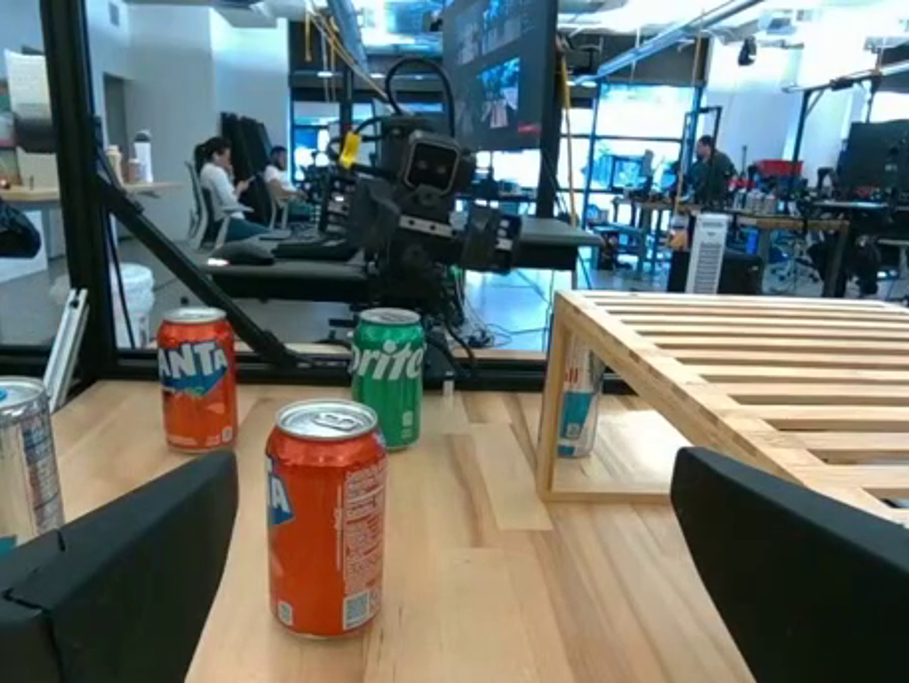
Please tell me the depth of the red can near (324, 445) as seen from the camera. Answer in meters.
0.322 m or so.
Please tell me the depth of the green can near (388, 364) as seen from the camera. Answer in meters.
0.563 m or so.
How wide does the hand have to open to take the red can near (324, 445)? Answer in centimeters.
It's about 6.0 cm across.
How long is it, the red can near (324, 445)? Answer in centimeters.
12.7 cm or so.
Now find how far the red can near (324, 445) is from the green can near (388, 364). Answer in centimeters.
That's roughly 24.6 cm.
